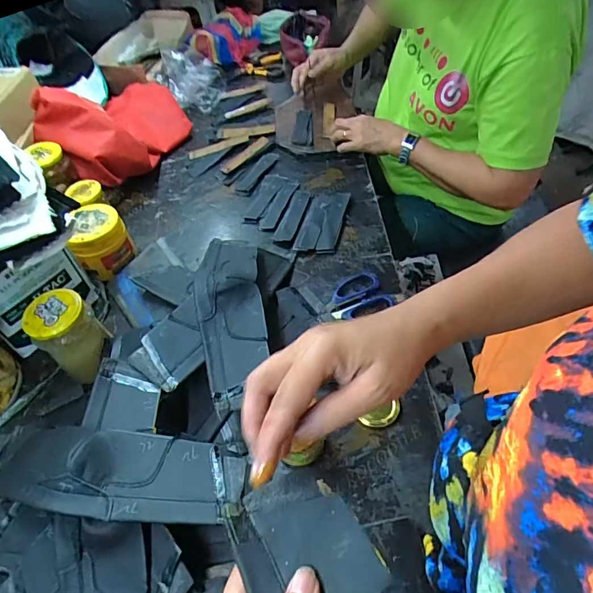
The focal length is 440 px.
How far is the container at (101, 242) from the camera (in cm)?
72.7
